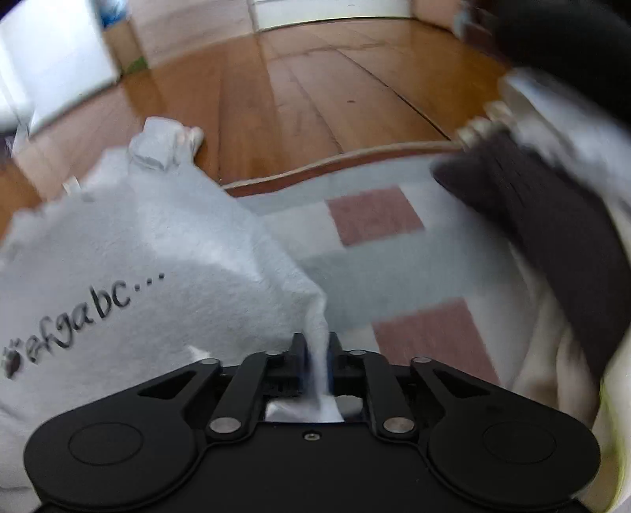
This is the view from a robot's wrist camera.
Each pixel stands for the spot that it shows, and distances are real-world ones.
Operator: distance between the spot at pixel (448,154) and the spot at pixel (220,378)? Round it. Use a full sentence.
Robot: The spot at pixel (448,154) and the spot at pixel (220,378) sit about 11 in from each other.
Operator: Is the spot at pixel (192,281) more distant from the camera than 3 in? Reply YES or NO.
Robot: YES
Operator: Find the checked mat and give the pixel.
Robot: (375,213)
